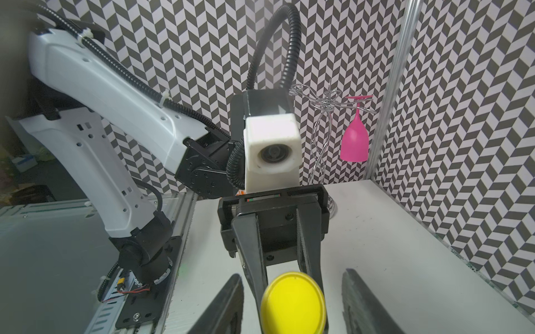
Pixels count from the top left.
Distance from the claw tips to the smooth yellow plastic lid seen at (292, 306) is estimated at 11 mm.
